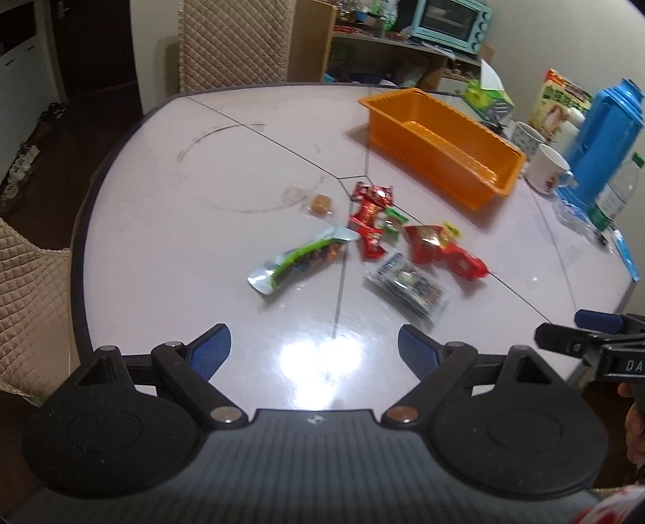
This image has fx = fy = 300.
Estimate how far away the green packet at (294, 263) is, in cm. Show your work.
Actual size ≈ 11.9 cm
Endpoints: (252, 286), (354, 231)
Size in the image = √((354 − 252)² + (286 − 231)²) = 116 px
Depth = focal length × actual size / size in the image = 300 × 11.9 / 116 = 30.8 cm
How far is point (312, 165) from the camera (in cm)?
42.3
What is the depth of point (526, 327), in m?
0.304
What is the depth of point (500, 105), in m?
0.601
